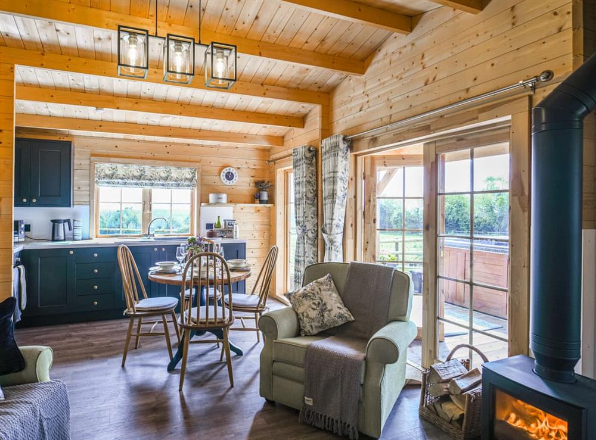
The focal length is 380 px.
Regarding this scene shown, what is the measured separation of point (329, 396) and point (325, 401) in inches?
2.0

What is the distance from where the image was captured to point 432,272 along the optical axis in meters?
3.05

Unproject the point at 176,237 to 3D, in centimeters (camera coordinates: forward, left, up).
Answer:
(556, 179, -26)

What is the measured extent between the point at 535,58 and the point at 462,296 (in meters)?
1.65

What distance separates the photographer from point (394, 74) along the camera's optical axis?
3.35 metres

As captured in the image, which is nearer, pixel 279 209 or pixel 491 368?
pixel 491 368

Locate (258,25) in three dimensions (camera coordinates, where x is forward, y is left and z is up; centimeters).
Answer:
(316, 33, 163)

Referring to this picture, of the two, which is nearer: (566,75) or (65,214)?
(566,75)

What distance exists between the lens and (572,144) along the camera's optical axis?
5.91 ft

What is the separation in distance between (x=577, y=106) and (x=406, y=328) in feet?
5.18

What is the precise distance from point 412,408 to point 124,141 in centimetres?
499

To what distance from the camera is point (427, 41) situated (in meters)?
2.99

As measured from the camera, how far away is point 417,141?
124 inches

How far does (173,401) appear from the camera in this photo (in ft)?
8.93

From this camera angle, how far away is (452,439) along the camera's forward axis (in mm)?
2289

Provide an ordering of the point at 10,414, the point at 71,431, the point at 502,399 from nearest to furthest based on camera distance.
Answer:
the point at 10,414, the point at 502,399, the point at 71,431

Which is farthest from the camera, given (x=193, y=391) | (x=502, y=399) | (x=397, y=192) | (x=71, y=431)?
(x=397, y=192)

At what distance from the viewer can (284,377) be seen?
2596 millimetres

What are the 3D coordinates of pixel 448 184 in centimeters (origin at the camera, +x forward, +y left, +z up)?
(296, -118, 28)

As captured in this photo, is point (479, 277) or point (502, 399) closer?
point (502, 399)

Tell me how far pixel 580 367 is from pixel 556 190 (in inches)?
39.4

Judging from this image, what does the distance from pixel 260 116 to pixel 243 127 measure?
68 centimetres

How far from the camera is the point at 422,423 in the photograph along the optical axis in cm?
246
